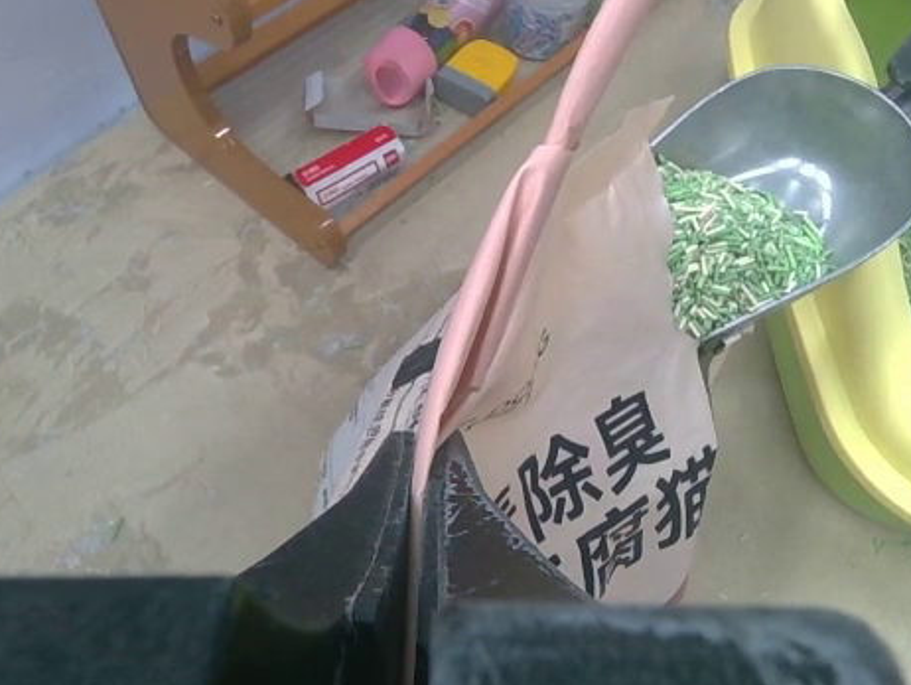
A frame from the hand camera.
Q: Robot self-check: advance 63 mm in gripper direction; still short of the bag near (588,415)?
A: no
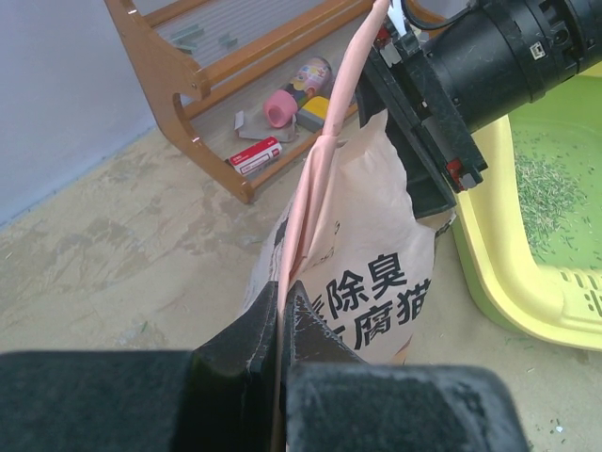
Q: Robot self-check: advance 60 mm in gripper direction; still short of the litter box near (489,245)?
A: yes
